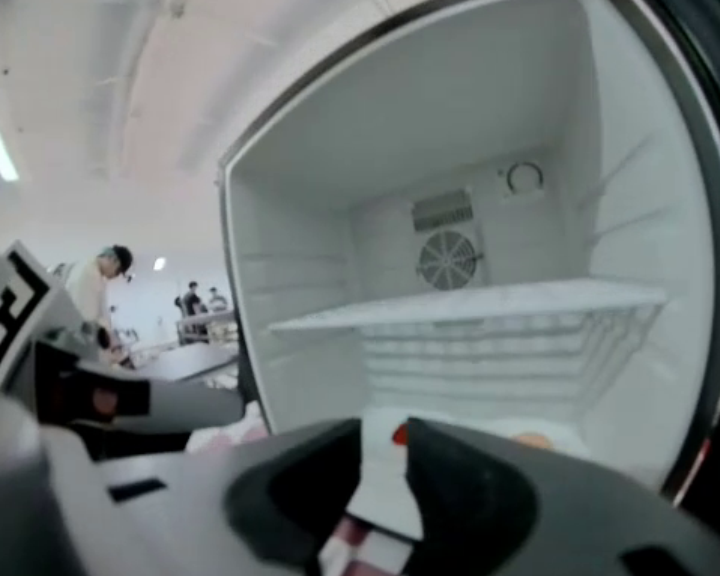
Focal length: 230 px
Where along the depth axis is point (475, 157), counting from the camera? [centimeters] Answer in a sentence.
Answer: I'd say 26.1 cm.
Determine the distance from point (475, 157) to point (409, 167). [centimeters] Tell me briefly.
Answer: Just about 9.0 cm.
As seen in the photo, which lies farther from the camera: point (426, 376) or point (220, 436)? Answer in a sentence.
Answer: Point (220, 436) is further.
